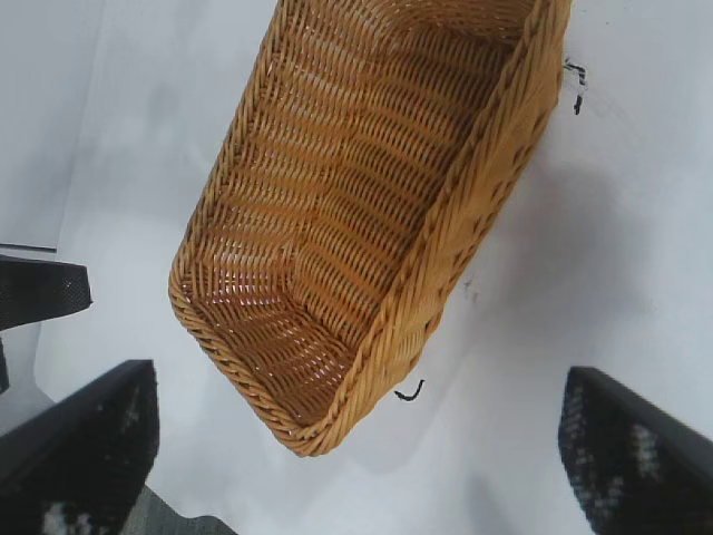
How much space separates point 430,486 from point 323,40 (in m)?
0.299

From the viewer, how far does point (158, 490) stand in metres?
0.546

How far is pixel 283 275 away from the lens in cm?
45.8

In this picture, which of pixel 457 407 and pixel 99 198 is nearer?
pixel 457 407

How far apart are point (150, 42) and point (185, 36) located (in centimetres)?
6.6

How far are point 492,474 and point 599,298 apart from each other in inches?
4.75

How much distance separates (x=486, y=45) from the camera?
1.193 ft

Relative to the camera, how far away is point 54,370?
69.2 centimetres

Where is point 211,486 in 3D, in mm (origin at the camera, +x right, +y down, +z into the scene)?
(-135, 203, 500)

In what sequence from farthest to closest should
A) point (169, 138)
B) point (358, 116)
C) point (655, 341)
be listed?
point (169, 138) → point (358, 116) → point (655, 341)

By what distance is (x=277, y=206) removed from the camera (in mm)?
426

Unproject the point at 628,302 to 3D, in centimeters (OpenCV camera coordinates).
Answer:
(13.5, 2.5, 29.8)

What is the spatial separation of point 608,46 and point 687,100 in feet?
0.175

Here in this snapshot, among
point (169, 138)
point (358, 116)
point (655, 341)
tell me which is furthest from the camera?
point (169, 138)

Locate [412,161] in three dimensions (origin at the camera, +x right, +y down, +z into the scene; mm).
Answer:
(32, -63, 392)

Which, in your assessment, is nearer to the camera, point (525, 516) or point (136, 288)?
point (525, 516)

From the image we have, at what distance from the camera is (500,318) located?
34.1cm

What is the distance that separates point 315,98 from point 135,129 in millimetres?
311

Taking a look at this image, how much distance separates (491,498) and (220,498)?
260 mm

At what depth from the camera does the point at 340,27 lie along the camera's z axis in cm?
38.5

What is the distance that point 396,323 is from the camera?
0.286m

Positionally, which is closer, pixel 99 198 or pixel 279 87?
pixel 279 87

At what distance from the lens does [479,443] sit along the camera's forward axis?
34.4 centimetres
